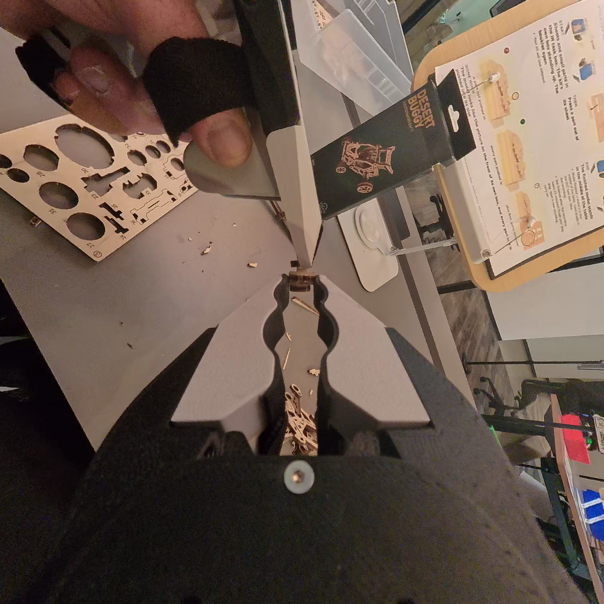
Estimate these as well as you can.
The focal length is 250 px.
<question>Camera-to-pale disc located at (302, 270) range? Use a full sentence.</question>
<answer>The range from the camera to the pale disc located at (302, 270) is 14.3 cm.</answer>
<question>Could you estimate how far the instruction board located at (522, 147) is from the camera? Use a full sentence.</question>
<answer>The instruction board located at (522, 147) is at a depth of 34.4 cm.</answer>
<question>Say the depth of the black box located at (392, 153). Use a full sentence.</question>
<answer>Seen from the camera, the black box located at (392, 153) lies at a depth of 32.2 cm.</answer>
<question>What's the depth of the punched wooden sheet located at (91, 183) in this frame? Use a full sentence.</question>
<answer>Relative to the camera, the punched wooden sheet located at (91, 183) sits at a depth of 20.1 cm.</answer>
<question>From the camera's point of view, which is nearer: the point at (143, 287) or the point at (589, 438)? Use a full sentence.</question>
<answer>Of the point at (143, 287) and the point at (589, 438), the camera is closer to the point at (143, 287).</answer>
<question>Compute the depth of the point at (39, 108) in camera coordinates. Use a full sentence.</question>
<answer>The point at (39, 108) lies at roughly 18.6 cm from the camera.</answer>
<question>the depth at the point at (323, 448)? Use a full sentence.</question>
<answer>The distance between the lens and the point at (323, 448) is 26.1 cm.</answer>
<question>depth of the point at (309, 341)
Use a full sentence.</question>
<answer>The point at (309, 341) lies at roughly 33.3 cm from the camera.</answer>
